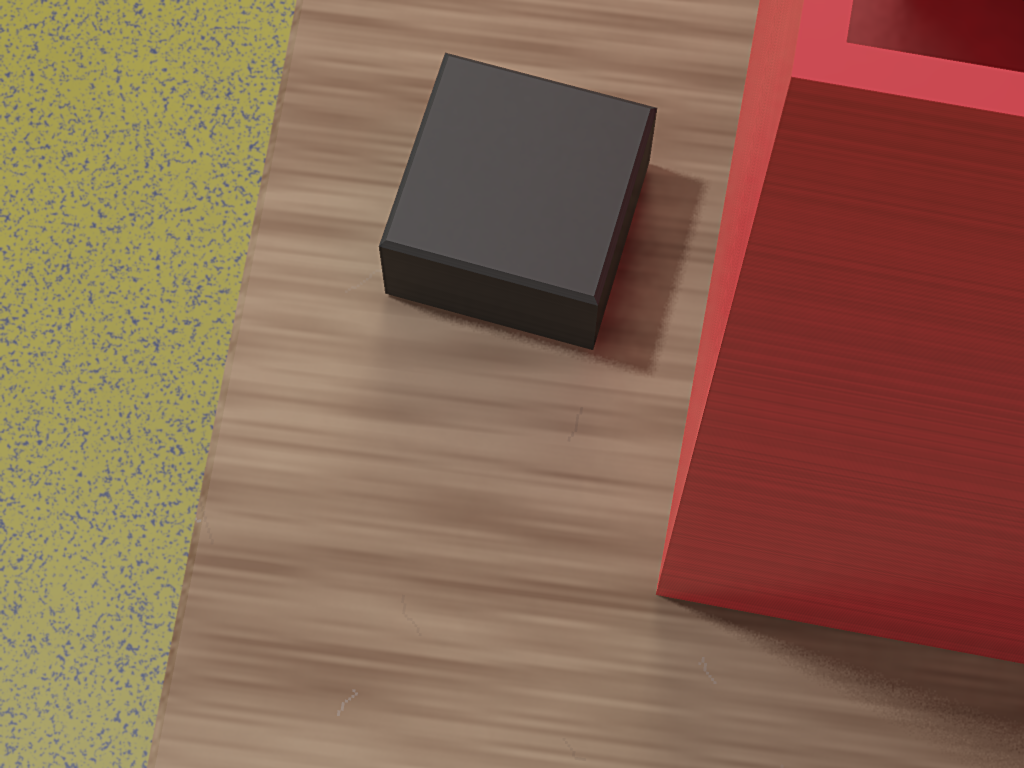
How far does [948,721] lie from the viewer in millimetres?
427

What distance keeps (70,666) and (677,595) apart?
100.8 cm

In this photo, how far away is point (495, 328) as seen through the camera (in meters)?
0.455

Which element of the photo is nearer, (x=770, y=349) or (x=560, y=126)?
(x=770, y=349)

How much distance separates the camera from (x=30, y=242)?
1481 millimetres

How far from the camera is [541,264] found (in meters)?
0.431

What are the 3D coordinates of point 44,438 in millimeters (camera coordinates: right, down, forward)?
(-313, 37, 1432)

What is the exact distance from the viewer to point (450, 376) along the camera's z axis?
0.452 m

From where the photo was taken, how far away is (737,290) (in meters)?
0.284

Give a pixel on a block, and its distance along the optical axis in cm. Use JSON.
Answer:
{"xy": [517, 200], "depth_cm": 43.6}

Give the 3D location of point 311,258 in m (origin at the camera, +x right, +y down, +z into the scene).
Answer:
(-0.043, -0.027, 0.461)

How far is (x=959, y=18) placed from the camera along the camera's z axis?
1.569 ft

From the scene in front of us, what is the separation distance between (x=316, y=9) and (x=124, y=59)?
108.5 centimetres

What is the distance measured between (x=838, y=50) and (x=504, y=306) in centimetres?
21.8

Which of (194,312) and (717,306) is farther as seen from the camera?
(194,312)

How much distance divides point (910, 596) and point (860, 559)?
0.021 meters

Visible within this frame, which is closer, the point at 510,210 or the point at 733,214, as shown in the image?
the point at 733,214

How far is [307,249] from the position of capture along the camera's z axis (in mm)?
462
